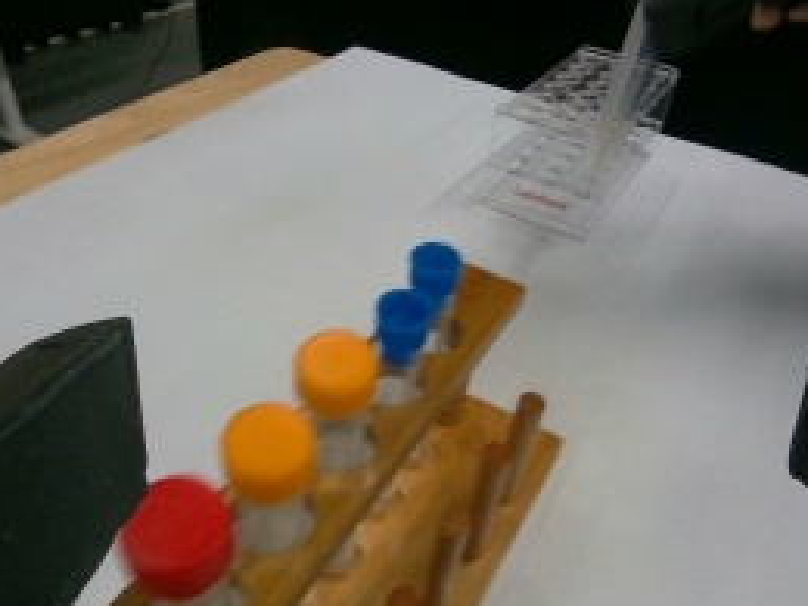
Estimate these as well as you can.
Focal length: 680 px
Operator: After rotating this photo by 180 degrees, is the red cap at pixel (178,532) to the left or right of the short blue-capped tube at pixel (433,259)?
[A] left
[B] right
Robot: [B]
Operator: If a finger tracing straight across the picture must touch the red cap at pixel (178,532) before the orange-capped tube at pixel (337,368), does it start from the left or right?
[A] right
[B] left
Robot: [B]
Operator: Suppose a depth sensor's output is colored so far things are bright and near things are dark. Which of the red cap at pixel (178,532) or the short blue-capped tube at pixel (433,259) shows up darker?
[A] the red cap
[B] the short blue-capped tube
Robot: [A]
